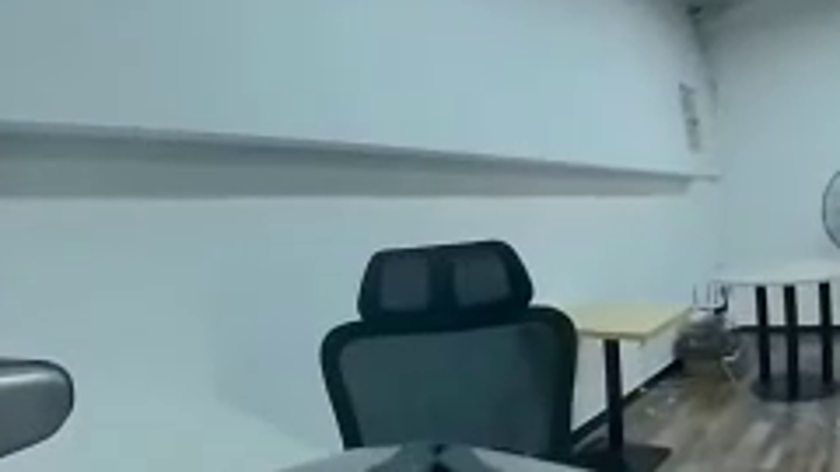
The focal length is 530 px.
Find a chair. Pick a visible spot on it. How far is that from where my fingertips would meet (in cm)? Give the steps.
Where the fingertips would meet: at (403, 443), depth ≈ 10.7 cm
Chair: at (453, 344), depth ≈ 104.6 cm
Ahead = object depth - fingertip depth = 104.6 - 10.7 = 93.9 cm
Right of the fingertips ≈ 4.2 cm
Down from the fingertips ≈ 24.8 cm
Total distance = √(ahead² + right² + down²) = √(93.9² + 4.2² + 24.8²) = 97.2 cm
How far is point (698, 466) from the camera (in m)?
2.053
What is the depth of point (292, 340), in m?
1.483
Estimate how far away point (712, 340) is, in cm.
329.3
